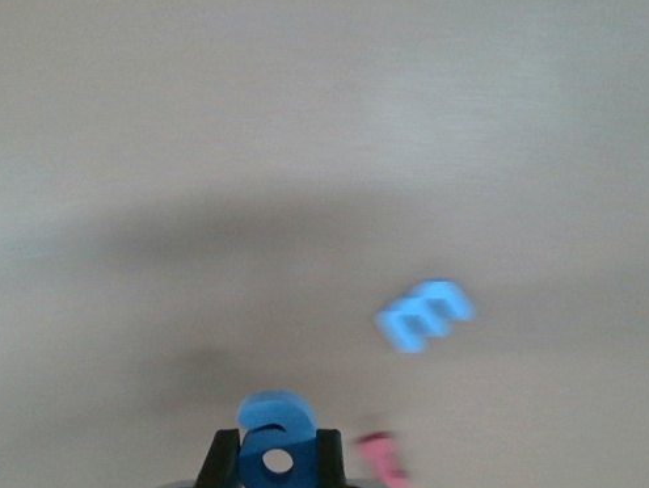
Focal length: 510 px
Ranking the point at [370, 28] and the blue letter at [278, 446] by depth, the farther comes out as the point at [370, 28].
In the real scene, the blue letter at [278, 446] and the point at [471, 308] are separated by 13 cm, point to point.
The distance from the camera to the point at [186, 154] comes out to 24 cm.
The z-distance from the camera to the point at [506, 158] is 24 cm.
